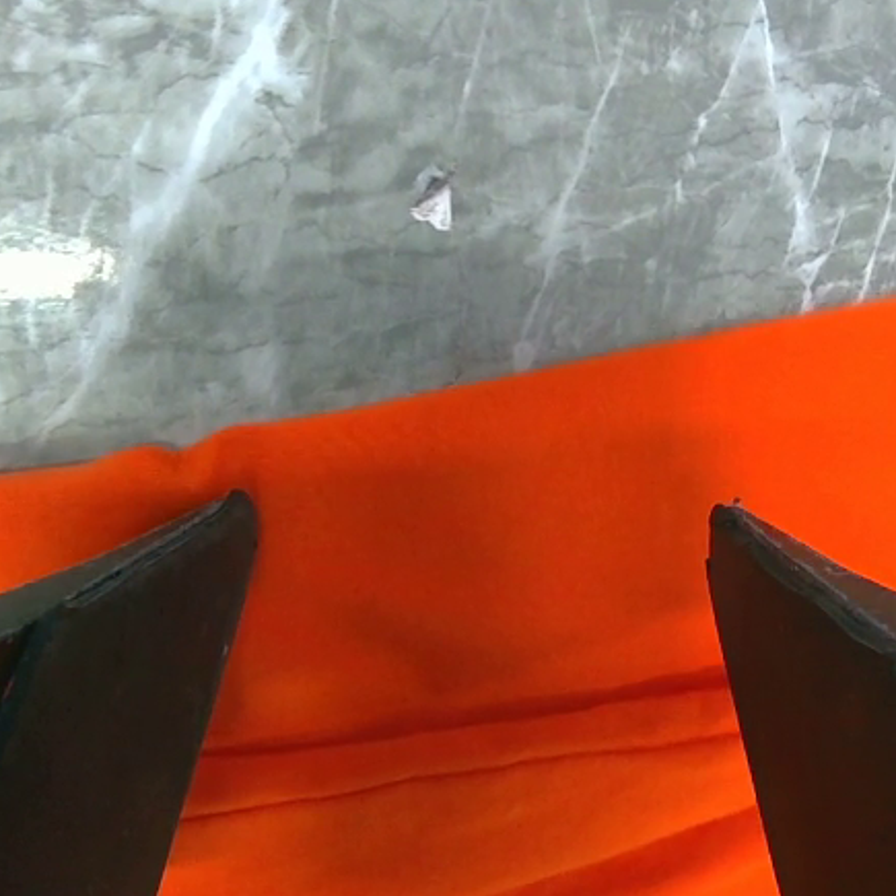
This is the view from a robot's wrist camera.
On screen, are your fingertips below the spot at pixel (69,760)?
no
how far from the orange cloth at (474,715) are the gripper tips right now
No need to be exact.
50mm
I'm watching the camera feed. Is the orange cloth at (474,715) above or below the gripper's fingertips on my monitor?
below
